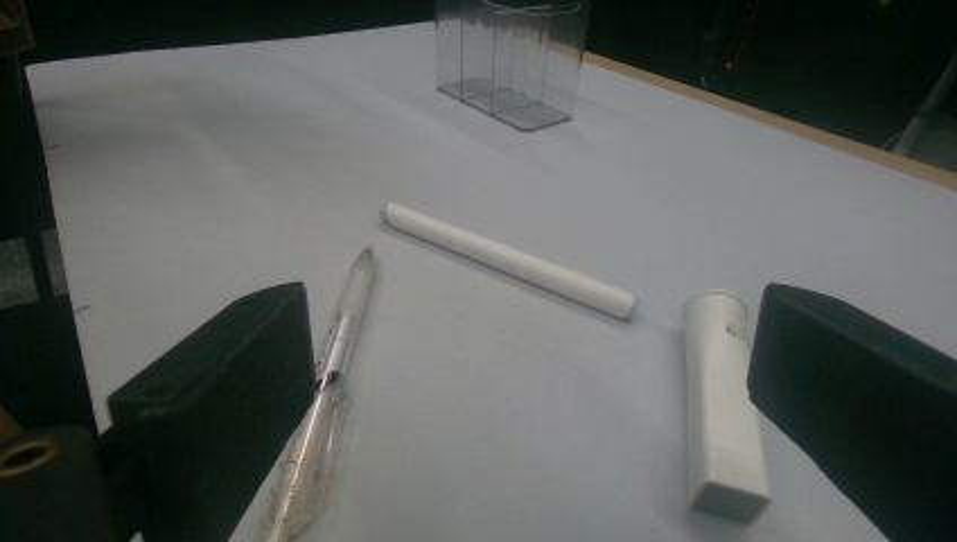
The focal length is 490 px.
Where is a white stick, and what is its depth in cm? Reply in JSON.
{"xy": [576, 287], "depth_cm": 22.8}
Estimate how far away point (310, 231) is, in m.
0.268
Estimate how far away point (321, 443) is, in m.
0.165
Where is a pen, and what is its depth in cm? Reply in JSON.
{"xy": [296, 493], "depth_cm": 15.1}
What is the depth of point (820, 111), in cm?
162.8
